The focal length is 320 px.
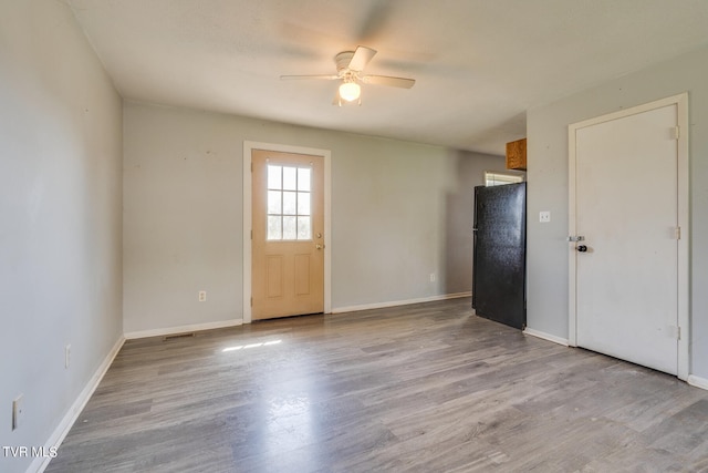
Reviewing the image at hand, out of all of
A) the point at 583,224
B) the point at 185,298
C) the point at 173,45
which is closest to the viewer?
the point at 173,45

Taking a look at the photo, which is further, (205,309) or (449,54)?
(205,309)

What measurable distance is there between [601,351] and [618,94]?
7.41 feet

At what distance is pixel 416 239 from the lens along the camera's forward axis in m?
4.88

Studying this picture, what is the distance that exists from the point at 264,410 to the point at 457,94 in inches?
123

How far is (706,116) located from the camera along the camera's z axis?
2.23m

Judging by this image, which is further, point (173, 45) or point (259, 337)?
point (259, 337)

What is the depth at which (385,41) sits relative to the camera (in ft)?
7.18

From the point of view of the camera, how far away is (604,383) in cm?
230

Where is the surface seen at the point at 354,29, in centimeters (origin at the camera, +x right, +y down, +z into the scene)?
(0, -135, 205)

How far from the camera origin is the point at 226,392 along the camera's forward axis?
85.2 inches

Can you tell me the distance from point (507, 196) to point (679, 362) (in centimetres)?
207

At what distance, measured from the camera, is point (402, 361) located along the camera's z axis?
8.80 ft

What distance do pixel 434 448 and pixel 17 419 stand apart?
6.02 ft

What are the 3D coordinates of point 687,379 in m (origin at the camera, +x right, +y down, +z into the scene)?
(2.43, 1.04, 2.29)

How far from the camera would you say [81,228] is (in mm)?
2045

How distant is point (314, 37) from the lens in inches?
84.3

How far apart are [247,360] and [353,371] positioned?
93 centimetres

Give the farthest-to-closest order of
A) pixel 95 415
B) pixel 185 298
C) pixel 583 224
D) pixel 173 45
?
pixel 185 298 > pixel 583 224 > pixel 173 45 > pixel 95 415

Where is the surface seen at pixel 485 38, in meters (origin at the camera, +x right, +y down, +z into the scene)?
(0.90, -1.35, 2.16)

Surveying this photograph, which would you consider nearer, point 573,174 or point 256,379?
point 256,379

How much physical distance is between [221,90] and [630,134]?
3593mm

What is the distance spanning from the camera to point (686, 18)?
1946mm
